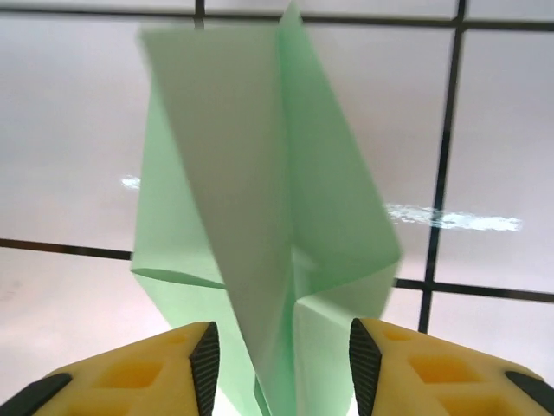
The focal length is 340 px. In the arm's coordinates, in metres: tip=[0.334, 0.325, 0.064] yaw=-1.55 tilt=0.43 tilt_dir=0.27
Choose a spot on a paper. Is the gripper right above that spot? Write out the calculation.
Paper: at (234, 191)
Where the gripper would land: (296, 288)
Error right in the picture ≈ -0.023 m
Error up in the picture ≈ 0.041 m
Picture right, in the arm's axes = (cos(yaw), sin(yaw)) = (cos(-1.55), sin(-1.55)) = (0.021, -1.000)
Picture up, in the arm's axes = (-sin(yaw), cos(yaw)) = (1.000, 0.021)
Move = error right × picture right + error up × picture up = -0.023 × (0.021, -1.000) + 0.041 × (1.000, 0.021) = (0.041, 0.024) m
Goal = tip + move = (0.334, 0.325) + (0.041, 0.024) = (0.375, 0.349) m
Distance to move = √(0.041² + 0.024²) = 0.048 m
Lined up (within 0.02 m)? 0.048 ≥ 0.02, so no
